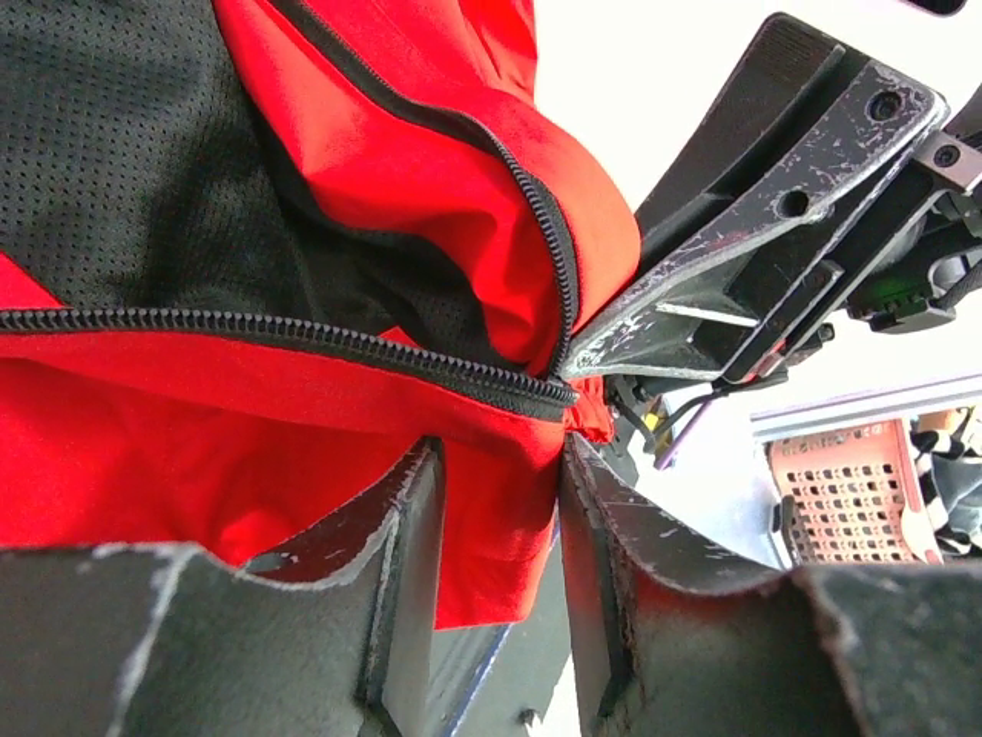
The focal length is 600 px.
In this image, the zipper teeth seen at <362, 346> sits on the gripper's left.
